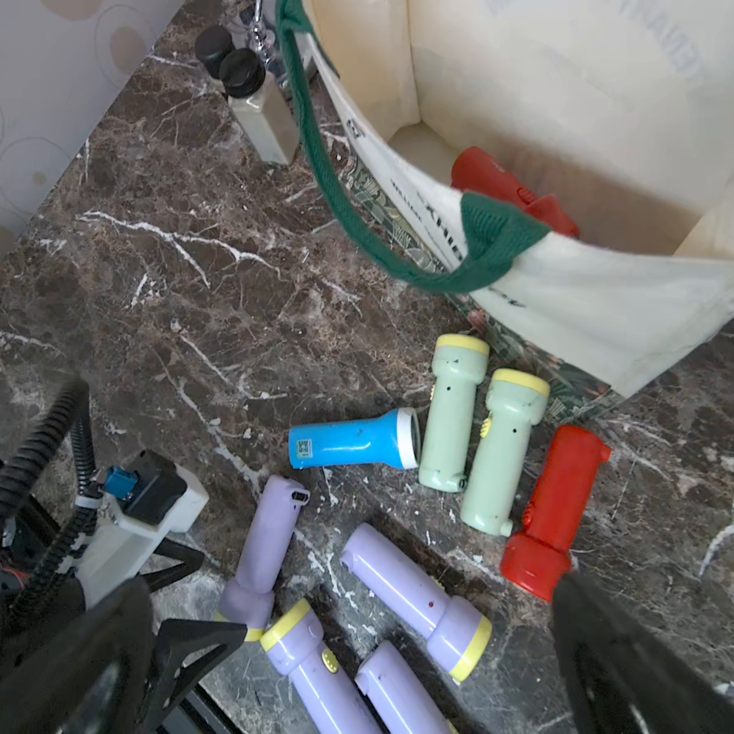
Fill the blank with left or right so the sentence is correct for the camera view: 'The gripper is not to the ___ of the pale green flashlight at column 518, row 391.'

right

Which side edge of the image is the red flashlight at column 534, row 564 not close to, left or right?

left

